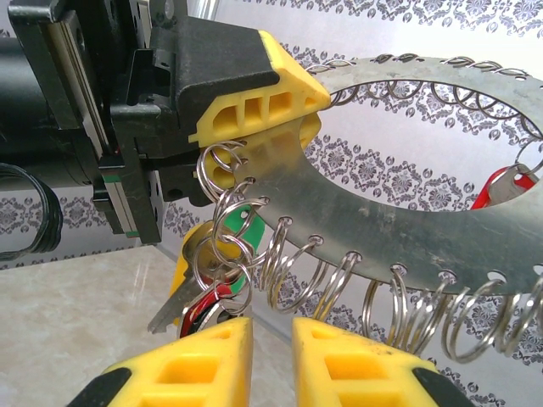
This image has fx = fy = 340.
- Determine whether the point at column 302, row 332 is positioned at a distance of less than 100 millimetres from the camera.
1: No
2: Yes
- 2
- Which is closer: the green tag at column 237, row 229, the point at column 50, row 49?
1: the point at column 50, row 49
2: the green tag at column 237, row 229
- 1
- Need to know if the point at column 442, row 175 is further from the camera than the point at column 295, row 97.
1: Yes
2: No
- 1
- The point at column 222, row 76 is how far from the camera?
1: 60 millimetres
2: 110 millimetres
- 2
